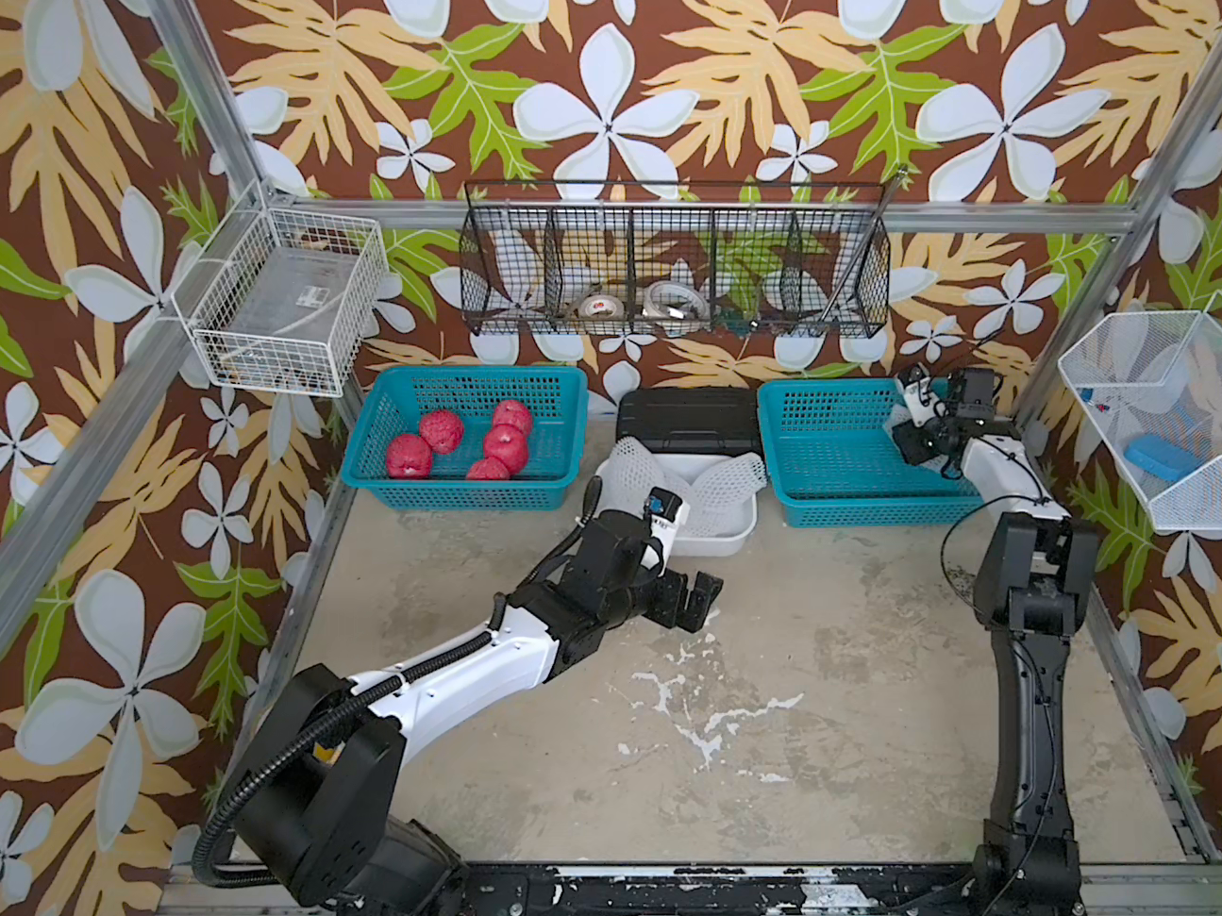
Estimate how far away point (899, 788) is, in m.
0.845
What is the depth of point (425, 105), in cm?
85.4
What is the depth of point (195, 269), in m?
0.816
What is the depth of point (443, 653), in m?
0.536
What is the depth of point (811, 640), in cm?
97.0
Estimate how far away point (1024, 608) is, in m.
0.712
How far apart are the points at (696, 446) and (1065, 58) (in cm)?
67.6
